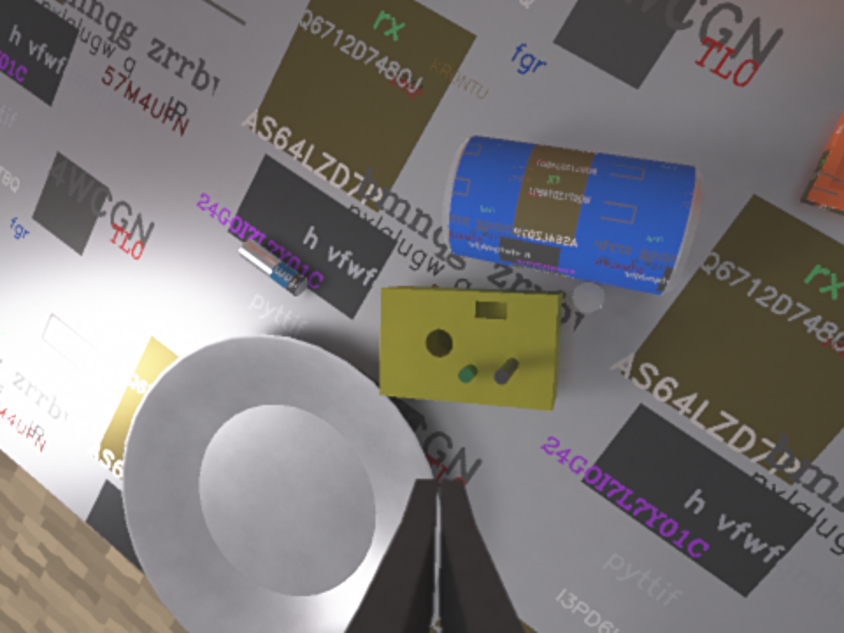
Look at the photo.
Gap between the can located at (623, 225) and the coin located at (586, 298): 13 mm
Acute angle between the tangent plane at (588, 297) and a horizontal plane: 0 deg
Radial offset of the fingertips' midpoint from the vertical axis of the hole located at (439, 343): 53 mm
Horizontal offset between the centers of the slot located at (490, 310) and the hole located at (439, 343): 36 mm
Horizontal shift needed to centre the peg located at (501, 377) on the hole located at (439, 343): 44 mm
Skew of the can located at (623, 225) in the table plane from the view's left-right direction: 11 deg
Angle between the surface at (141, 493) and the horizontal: 23 deg
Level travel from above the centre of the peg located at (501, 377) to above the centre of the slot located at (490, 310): 33 mm
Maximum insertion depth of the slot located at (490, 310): 9 mm
